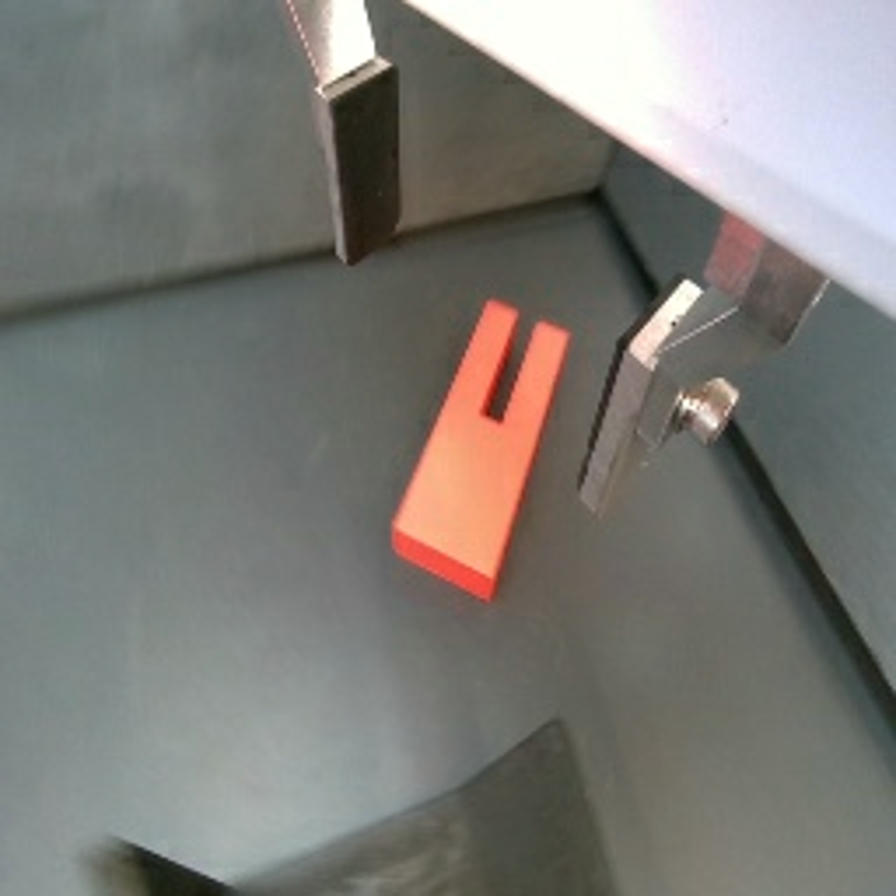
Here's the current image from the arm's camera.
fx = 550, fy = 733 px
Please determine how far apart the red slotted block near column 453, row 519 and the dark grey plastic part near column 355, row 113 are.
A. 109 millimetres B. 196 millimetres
A. 109 millimetres
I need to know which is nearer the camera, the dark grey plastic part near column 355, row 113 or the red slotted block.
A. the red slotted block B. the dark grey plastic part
B. the dark grey plastic part
